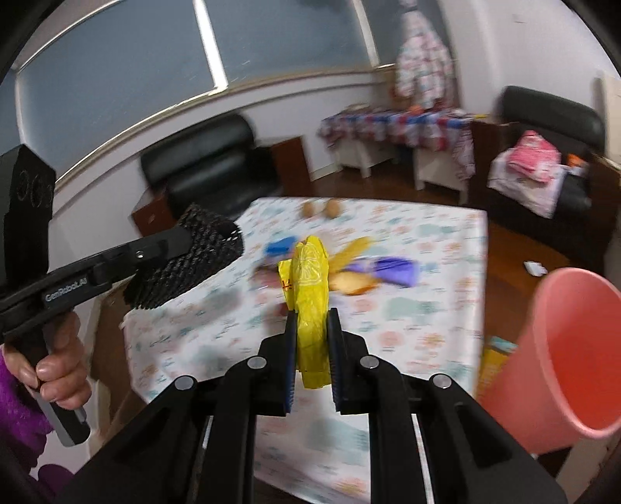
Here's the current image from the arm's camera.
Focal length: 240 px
What's the range from the camera to the surface at [219, 354], in cm?

26.3 cm.

How long would a straight line from the surface at [190, 190] to the surface at [448, 239] be, in cm?

138.9 cm.

distance from the surface at [169, 126] to the surface at [459, 257], in cm?

174.3 cm.

Find the distance between the surface at [448, 239] and the camera. [cm]

33.1 cm.

The surface at [370, 221] — depth, in cm?

42.0 cm.

Does the camera see the surface at [169, 126] at a greater distance than the surface at [459, 257]? (Y/N)

Y.

